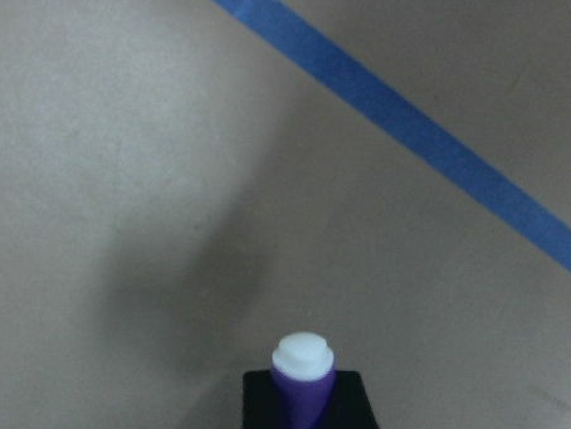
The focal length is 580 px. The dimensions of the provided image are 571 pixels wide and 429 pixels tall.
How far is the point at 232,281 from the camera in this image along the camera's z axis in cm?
16.7

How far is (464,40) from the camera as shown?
0.154 m

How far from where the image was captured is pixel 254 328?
0.172 m

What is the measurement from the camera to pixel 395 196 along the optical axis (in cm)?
16.5

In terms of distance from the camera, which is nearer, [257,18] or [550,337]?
[257,18]

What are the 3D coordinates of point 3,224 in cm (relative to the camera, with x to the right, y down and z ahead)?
(-7.6, 0.3, 15.3)

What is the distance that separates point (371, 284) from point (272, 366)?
1.72 inches

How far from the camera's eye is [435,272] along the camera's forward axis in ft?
0.572

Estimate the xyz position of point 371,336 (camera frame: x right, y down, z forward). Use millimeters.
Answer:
(26, 37, 178)

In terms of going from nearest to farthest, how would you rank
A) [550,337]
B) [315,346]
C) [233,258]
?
[315,346] → [233,258] → [550,337]

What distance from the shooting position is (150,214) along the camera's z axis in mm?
158

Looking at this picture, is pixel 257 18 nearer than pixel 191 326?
Yes

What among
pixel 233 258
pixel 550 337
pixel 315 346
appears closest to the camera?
pixel 315 346

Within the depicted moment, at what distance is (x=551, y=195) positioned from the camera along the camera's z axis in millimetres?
171

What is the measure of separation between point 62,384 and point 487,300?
5.08 inches

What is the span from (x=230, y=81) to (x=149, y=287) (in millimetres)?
62

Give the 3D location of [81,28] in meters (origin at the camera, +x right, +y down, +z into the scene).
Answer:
(-0.051, -0.046, 0.141)

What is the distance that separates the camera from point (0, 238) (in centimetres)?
15.4

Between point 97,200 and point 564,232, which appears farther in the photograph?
point 564,232

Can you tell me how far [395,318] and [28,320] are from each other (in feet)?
0.350

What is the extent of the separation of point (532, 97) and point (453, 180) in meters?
0.030

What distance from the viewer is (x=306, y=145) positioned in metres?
0.157

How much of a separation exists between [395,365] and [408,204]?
0.170 ft
